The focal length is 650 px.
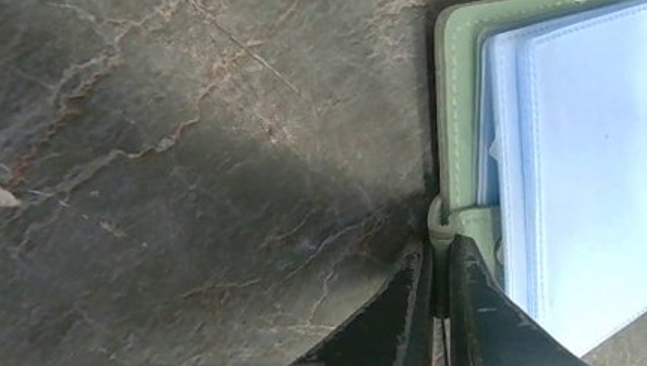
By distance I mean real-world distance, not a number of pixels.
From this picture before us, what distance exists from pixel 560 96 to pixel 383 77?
0.141ft

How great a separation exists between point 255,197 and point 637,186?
10.3 cm

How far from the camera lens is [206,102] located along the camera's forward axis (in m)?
0.118

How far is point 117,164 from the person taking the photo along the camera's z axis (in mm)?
115

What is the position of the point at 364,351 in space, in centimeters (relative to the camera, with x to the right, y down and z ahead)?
(0.5, 2.2, 8.4)

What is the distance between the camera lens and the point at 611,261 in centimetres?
16.6

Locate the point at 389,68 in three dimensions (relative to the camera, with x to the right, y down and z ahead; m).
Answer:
(0.014, -0.024, 0.132)

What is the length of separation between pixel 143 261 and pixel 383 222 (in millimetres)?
50

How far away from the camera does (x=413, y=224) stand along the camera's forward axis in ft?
0.486

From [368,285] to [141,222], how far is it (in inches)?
2.05

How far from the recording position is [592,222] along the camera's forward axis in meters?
0.158

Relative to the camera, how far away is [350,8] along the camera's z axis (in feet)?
0.409

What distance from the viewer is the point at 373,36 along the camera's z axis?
0.422 ft

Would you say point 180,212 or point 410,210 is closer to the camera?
point 180,212

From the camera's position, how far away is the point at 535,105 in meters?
0.138

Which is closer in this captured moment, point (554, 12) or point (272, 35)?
point (272, 35)

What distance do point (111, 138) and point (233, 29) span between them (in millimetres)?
27

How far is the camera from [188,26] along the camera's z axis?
0.370 feet

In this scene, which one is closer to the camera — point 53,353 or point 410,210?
point 53,353

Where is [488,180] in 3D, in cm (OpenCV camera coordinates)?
(3.8, 0.0, 14.6)
